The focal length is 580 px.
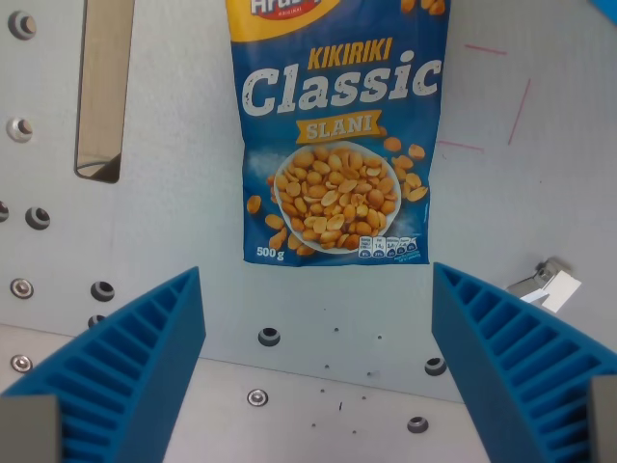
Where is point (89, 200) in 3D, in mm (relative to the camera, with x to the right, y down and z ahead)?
(-190, -33, 500)

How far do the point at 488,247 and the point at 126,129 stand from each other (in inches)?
12.49

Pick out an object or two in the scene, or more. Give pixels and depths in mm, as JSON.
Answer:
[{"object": "grey metal plate", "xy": [183, 193], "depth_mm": 496}]

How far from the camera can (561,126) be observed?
1.502ft

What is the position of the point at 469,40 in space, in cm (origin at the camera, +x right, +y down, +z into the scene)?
(11.6, -14.6, 43.1)

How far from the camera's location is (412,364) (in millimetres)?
570

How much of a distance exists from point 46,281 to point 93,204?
0.307 feet

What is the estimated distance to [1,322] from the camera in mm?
553

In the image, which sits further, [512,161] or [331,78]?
[512,161]

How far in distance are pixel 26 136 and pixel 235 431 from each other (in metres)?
0.349

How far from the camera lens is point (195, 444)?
61.9 centimetres

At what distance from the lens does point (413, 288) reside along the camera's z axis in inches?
21.00

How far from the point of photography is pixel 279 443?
61.7 centimetres

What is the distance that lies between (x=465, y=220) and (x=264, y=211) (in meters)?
0.169

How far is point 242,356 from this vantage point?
0.570 meters

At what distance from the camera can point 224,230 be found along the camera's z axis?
51.1 cm

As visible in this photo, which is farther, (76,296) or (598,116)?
(76,296)

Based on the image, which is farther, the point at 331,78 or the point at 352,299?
the point at 352,299
